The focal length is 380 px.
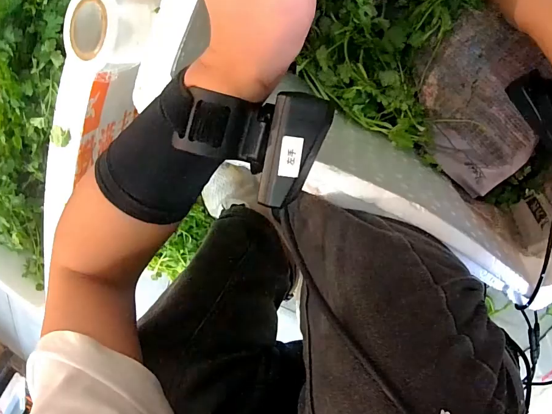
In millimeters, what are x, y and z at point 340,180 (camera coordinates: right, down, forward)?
(47, -20, 272)

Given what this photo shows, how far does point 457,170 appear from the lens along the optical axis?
370 millimetres

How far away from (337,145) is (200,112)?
152 mm

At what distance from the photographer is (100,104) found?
31.9 centimetres

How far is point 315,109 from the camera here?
0.676 ft

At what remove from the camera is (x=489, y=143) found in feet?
1.129

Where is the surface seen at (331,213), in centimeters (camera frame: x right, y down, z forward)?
(4.0, 0.5, 26.5)

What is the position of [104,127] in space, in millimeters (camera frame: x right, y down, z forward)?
(-179, -79, 351)

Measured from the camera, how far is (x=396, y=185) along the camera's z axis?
296 millimetres

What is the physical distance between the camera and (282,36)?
0.564 ft

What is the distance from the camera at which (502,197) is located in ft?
1.271

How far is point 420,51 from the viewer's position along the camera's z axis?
35.8cm

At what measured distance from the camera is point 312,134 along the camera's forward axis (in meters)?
0.209
